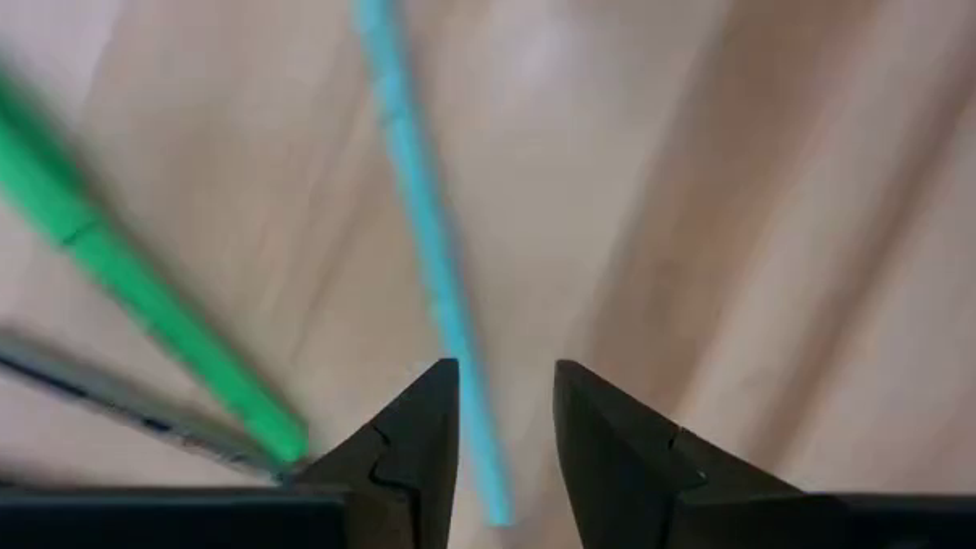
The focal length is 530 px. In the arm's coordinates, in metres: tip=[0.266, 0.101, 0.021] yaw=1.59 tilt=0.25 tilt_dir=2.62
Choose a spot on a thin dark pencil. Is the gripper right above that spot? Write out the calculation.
Thin dark pencil: pixel (86, 388)
Spot straight below the gripper: (486, 344)
Gap right in the picture ≈ -0.104 m
Gap up in the picture ≈ -0.007 m
Picture right, in the arm's axes = (cos(yaw), sin(yaw)) = (cos(1.59), sin(1.59)) = (-0.019, 1.000)
Picture up, in the arm's axes = (-sin(yaw), cos(yaw)) = (-1.000, -0.019)
Move = gap right × picture right + gap up × picture up = -0.104 × (-0.019, 1.000) + (-0.007) × (-1.000, -0.019) = (0.009, -0.104) m
Goal = tip + move = (0.266, 0.101) + (0.009, -0.104) = (0.275, -0.003) m
Length of the move = √(0.009² + (-0.104)²) = 0.104 m
Lined up (within 0.02 m)? 0.104 ≥ 0.02, so no
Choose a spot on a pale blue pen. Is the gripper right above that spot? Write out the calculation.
Pale blue pen: pixel (429, 257)
Spot straight below the gripper: (486, 344)
Gap right in the picture ≈ -0.016 m
Gap up in the picture ≈ 0.025 m
Picture right, in the arm's axes = (cos(yaw), sin(yaw)) = (cos(1.59), sin(1.59)) = (-0.019, 1.000)
Picture up, in the arm's axes = (-sin(yaw), cos(yaw)) = (-1.000, -0.019)
Move = gap right × picture right + gap up × picture up = -0.016 × (-0.019, 1.000) + 0.025 × (-1.000, -0.019) = (-0.025, -0.016) m
Goal = tip + move = (0.266, 0.101) + (-0.025, -0.016) = (0.241, 0.085) m
Length of the move = √((-0.025)² + (-0.016)²) = 0.030 m
Lined up (within 0.02 m)? 0.030 ≥ 0.02, so no
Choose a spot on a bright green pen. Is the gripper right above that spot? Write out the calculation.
Bright green pen: pixel (100, 243)
Spot straight below the gripper: (486, 344)
Gap right in the picture ≈ -0.091 m
Gap up in the picture ≈ 0.030 m
Picture right, in the arm's axes = (cos(yaw), sin(yaw)) = (cos(1.59), sin(1.59)) = (-0.019, 1.000)
Picture up, in the arm's axes = (-sin(yaw), cos(yaw)) = (-1.000, -0.019)
Move = gap right × picture right + gap up × picture up = -0.091 × (-0.019, 1.000) + 0.030 × (-1.000, -0.019) = (-0.028, -0.092) m
Goal = tip + move = (0.266, 0.101) + (-0.028, -0.092) = (0.238, 0.009) m
Length of the move = √((-0.028)² + (-0.092)²) = 0.096 m
Lined up (within 0.02 m)? 0.096 ≥ 0.02, so no
